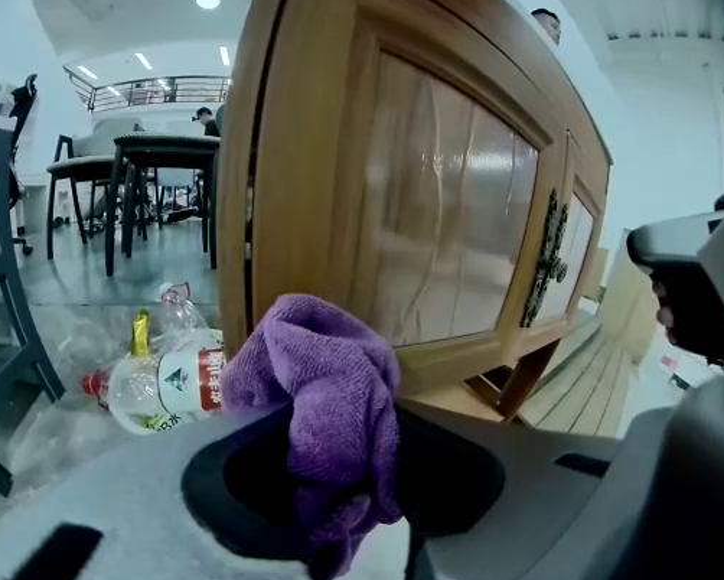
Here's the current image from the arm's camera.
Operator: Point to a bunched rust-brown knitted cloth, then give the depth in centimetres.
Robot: This image doesn't seem to have a bunched rust-brown knitted cloth in it.
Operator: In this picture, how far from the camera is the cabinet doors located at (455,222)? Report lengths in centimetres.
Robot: 13.8 centimeters.
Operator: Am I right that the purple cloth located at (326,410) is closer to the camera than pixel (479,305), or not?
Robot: Yes.
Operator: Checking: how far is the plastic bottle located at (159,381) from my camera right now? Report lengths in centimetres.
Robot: 19.2 centimeters.
